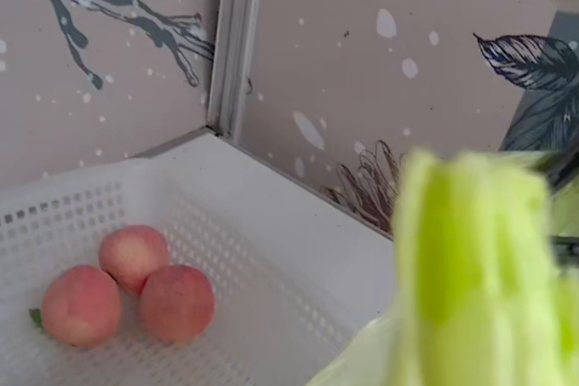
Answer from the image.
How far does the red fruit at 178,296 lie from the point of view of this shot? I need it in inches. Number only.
20.8
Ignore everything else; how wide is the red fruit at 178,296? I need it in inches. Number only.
2.7
